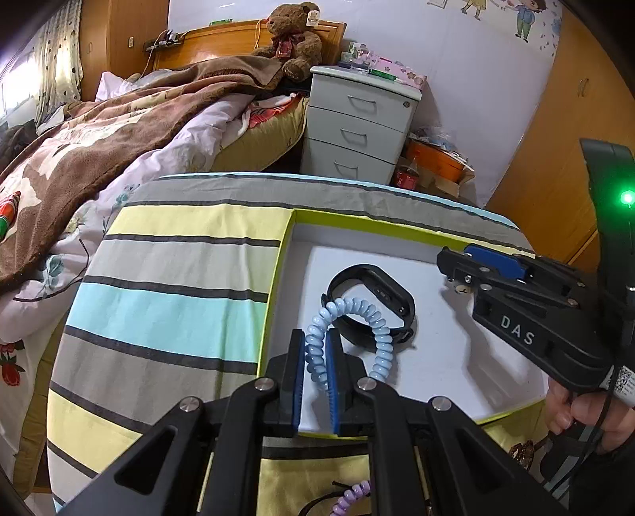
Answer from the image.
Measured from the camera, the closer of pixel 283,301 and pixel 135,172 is pixel 283,301.
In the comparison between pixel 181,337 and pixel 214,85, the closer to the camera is pixel 181,337.
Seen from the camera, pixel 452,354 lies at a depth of sixteen centimetres.
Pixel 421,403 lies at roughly seven centimetres from the camera.
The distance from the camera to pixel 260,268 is eighteen centimetres.
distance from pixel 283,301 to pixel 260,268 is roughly three centimetres
